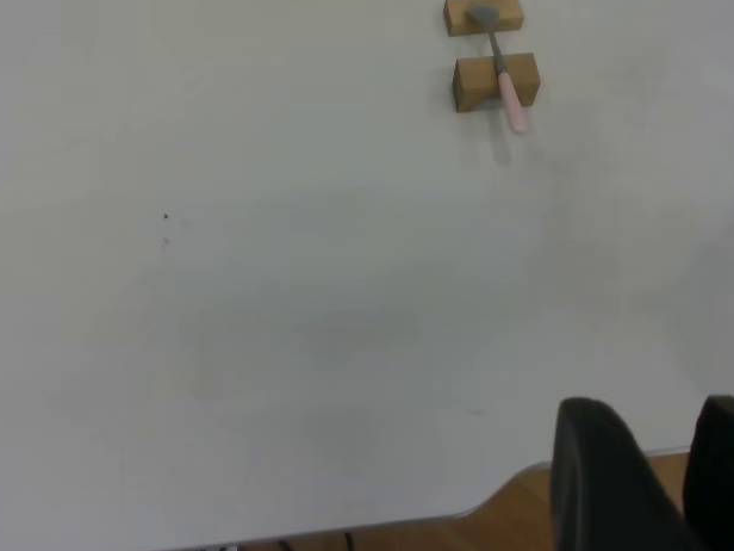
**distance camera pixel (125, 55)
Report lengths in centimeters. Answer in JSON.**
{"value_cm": 61.5}

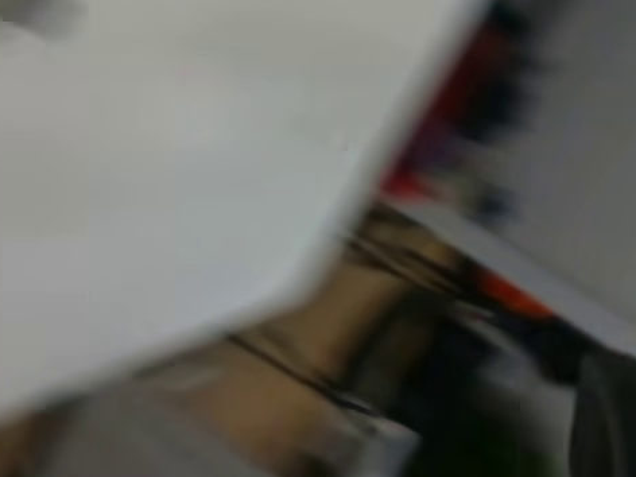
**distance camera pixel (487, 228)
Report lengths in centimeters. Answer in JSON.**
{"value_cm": 148.0}

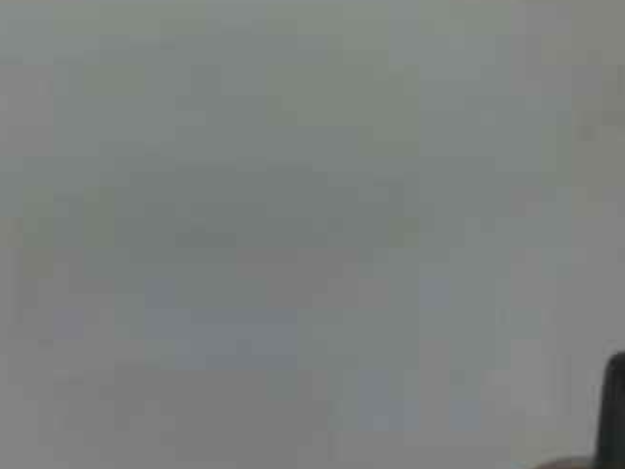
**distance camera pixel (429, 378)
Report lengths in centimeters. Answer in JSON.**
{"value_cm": 47.8}

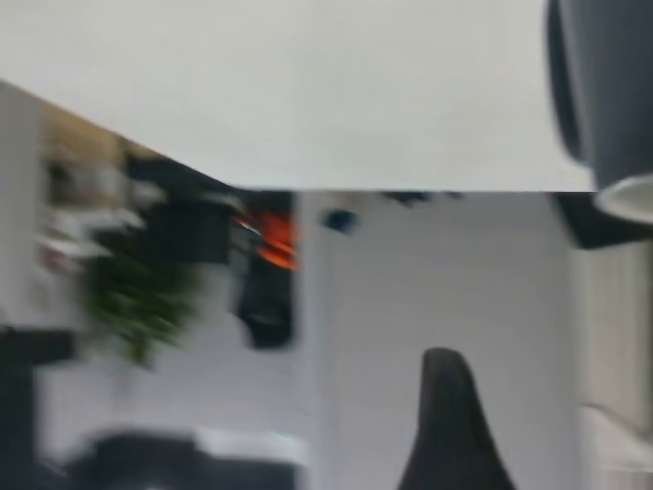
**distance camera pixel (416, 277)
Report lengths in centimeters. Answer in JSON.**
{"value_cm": 139.9}

